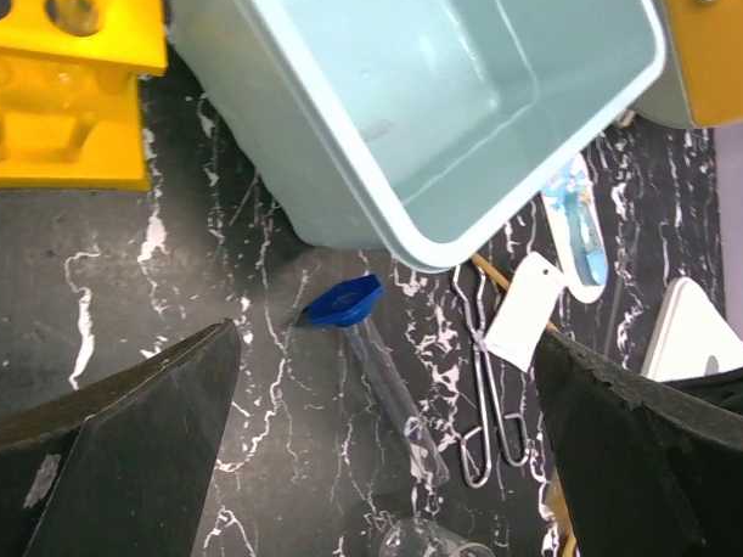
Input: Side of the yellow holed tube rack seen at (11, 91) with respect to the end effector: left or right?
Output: left
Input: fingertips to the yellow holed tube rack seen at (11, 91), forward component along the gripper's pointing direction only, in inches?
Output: 6.2
